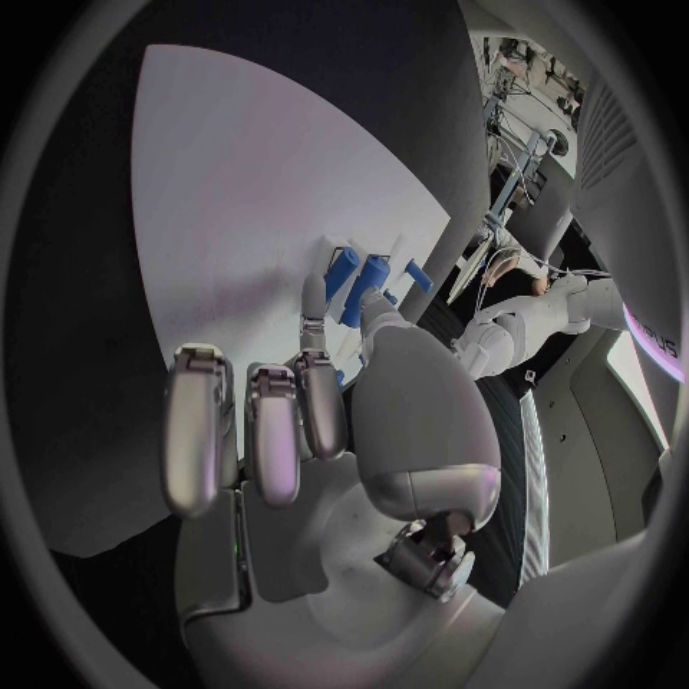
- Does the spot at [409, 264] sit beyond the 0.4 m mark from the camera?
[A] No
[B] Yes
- [A] No
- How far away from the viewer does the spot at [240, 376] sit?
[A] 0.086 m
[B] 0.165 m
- [B] 0.165 m
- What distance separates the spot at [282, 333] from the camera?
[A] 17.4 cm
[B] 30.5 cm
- [A] 17.4 cm
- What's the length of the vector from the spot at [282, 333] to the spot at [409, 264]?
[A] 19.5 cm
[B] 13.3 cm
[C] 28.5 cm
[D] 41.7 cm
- [A] 19.5 cm
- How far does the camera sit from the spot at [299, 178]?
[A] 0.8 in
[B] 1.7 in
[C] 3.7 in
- [C] 3.7 in
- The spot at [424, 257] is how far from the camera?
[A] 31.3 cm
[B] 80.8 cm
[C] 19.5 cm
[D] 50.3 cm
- [A] 31.3 cm
